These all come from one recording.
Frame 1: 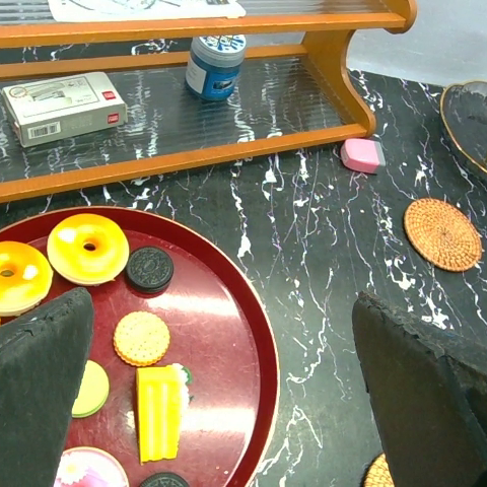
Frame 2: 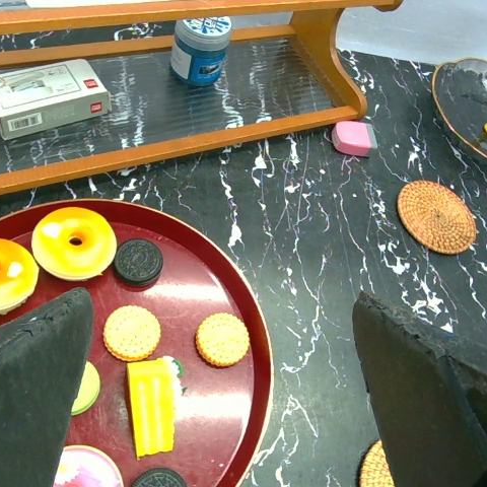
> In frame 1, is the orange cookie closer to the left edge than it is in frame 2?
yes
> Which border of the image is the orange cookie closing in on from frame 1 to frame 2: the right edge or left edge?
right edge
